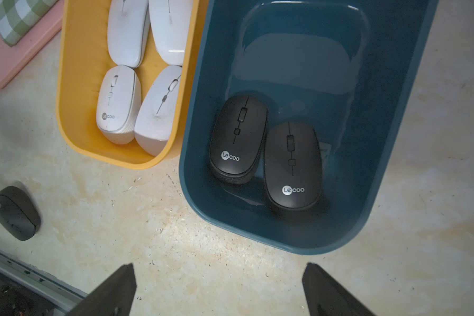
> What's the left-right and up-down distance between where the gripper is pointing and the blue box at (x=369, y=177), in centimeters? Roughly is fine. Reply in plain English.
Translate 13 cm right and 1 cm up.
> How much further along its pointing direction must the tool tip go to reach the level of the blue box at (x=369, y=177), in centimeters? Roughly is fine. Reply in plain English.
7 cm more.
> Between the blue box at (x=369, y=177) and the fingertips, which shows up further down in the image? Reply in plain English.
The fingertips are further down in the image.
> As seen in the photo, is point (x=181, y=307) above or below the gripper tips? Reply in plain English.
Point (x=181, y=307) appears below the gripper tips in the photo.
